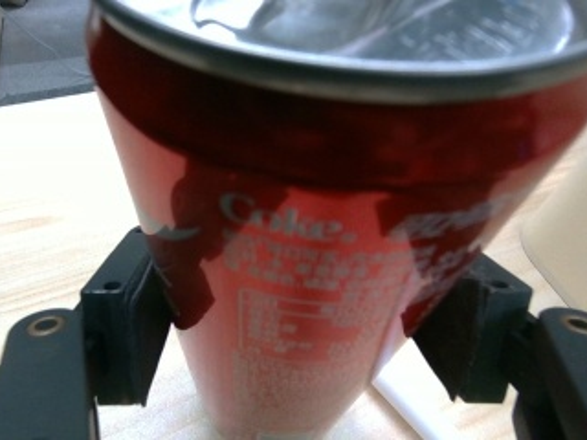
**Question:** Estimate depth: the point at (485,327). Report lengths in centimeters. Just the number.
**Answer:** 7.6

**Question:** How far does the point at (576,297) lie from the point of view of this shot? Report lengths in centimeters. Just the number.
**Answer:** 19.9

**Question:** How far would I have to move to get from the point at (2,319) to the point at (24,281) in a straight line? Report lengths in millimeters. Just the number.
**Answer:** 20

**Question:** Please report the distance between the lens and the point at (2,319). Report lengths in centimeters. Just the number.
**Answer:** 16.3

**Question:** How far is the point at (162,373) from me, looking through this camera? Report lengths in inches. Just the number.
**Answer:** 6.3

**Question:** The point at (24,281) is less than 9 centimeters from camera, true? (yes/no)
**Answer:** No.

